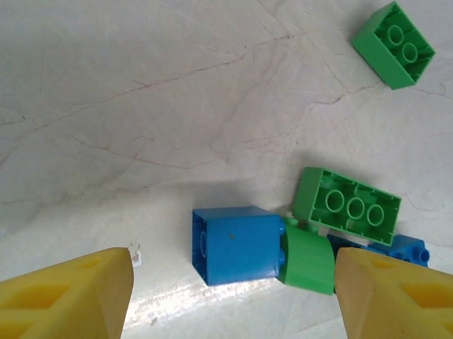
> If you're looking at the green lego at (330, 200) in the image and want to look at the blue brick at (235, 246) next, which way do you shift your gaze, right or left?
left
> To widen the gap between the blue brick at (235, 246) and the small green studded plastic brick at (388, 42) by moving only the small green studded plastic brick at (388, 42), should it be shoved right or left in the image?
right
> Panning which way, left or right, would be sensible if you want the green lego at (330, 200) centred in the shot?
right
